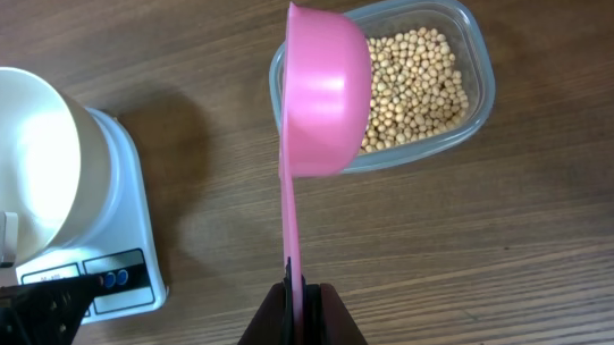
Prompt: Of the bowl at (7, 156) and the surface at (472, 27), is the latter farther from the camera? Yes or no?
Response: no

Prompt: Check whether the distance from the camera to the surface at (446, 153) is below 60 cm. Yes or no?
Response: yes

Prompt: At what distance from the camera does the surface at (448, 251) appear?
Response: 32.3 cm

